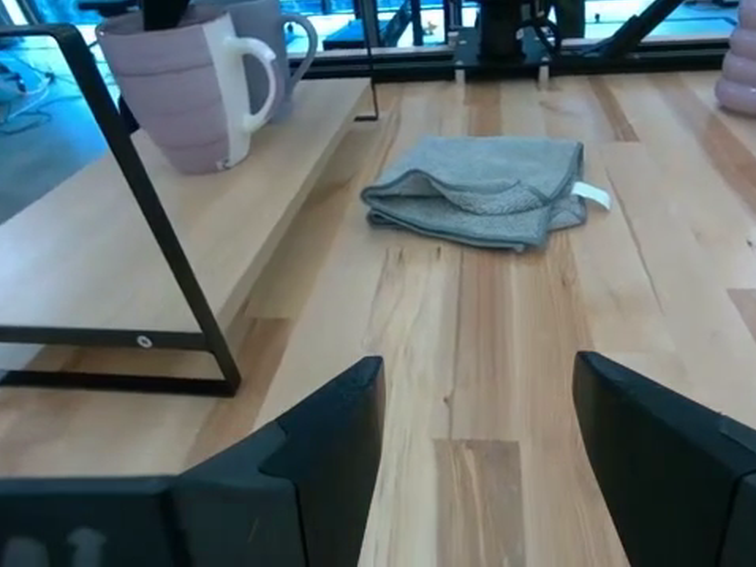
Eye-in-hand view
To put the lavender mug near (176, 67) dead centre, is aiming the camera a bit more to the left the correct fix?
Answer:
yes
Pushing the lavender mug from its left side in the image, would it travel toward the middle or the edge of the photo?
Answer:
the middle
